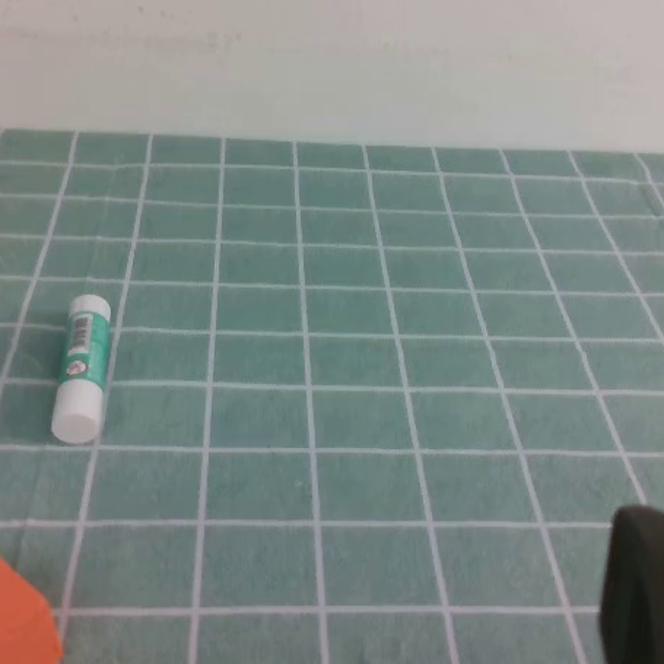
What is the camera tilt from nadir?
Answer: approximately 49°
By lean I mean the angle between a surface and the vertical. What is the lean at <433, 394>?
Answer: approximately 90°
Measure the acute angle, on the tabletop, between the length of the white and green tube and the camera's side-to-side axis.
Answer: approximately 84°
